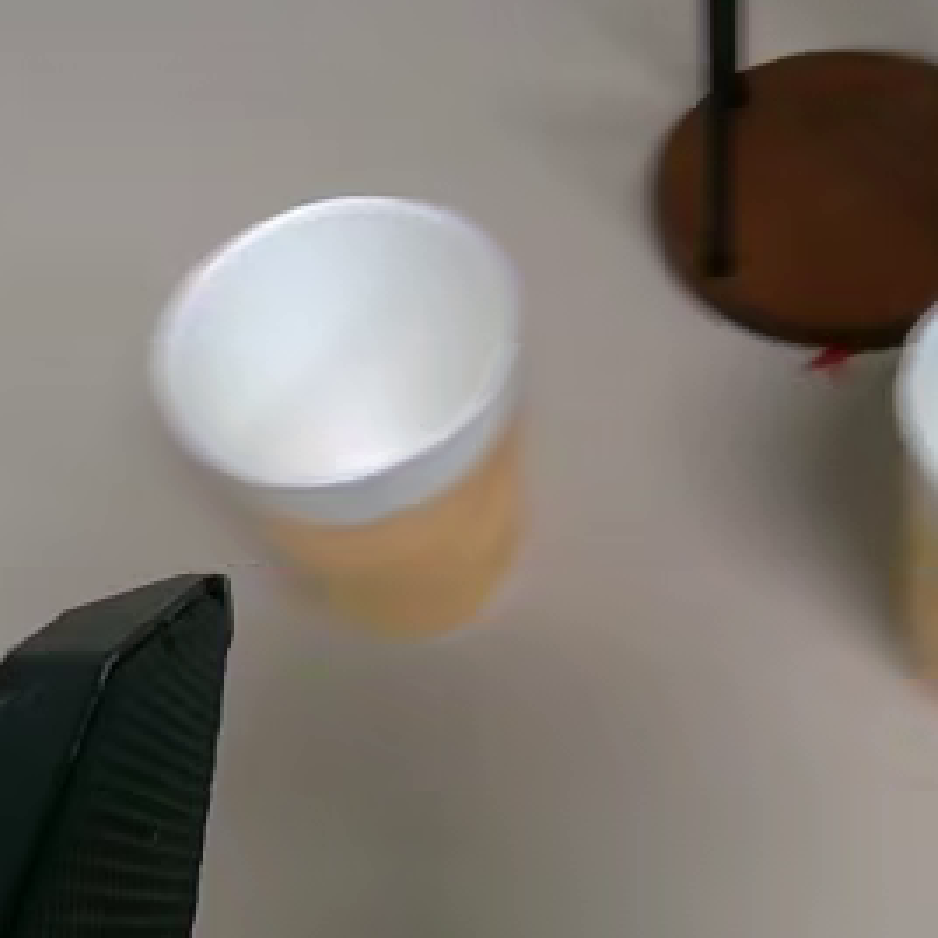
The real width of the paper cup at [337, 355] is roughly 6.8 centimeters.
Along the camera's viewing axis, the paper cup at [337, 355] is 30.6 centimeters out.
